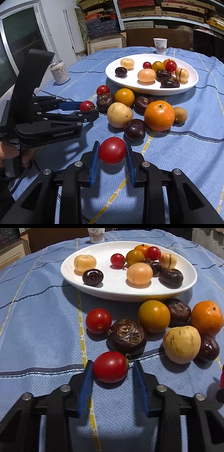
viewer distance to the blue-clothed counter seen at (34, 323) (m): 0.17
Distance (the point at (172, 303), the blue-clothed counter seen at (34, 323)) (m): 0.20
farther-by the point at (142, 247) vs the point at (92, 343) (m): 0.07
